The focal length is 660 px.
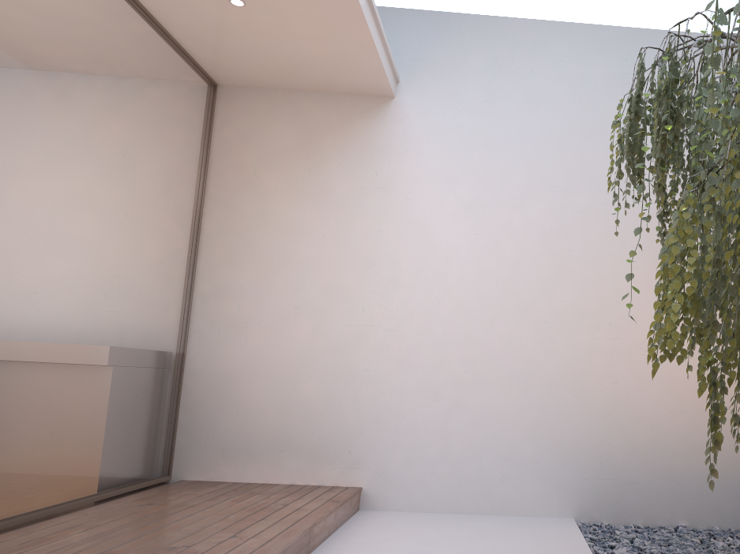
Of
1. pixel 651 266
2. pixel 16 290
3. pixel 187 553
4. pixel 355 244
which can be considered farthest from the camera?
pixel 355 244

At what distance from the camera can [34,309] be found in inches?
125

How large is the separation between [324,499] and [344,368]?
84 centimetres

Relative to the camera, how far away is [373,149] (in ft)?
14.6

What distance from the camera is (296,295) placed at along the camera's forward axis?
4375mm

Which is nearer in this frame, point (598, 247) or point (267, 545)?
point (267, 545)

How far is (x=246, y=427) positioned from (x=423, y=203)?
1.74m

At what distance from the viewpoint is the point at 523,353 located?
4045mm

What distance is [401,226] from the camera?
432 cm

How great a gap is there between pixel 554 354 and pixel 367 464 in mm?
1320

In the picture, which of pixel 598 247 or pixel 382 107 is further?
pixel 382 107

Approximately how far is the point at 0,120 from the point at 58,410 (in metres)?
1.23

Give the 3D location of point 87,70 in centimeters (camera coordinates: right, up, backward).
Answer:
(-122, 90, -345)

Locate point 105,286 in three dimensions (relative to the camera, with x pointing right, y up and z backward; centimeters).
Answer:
(-123, -6, -365)

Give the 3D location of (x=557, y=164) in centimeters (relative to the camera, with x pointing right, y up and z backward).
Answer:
(117, 73, -420)

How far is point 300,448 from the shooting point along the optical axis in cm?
422

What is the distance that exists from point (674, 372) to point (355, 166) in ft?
7.98

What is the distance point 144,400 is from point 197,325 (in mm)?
596

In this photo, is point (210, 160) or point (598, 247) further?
point (210, 160)

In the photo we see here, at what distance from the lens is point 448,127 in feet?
14.3

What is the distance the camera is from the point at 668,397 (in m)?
3.82

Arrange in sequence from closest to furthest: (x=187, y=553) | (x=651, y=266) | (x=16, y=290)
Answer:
(x=187, y=553), (x=16, y=290), (x=651, y=266)

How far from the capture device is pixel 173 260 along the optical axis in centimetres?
427
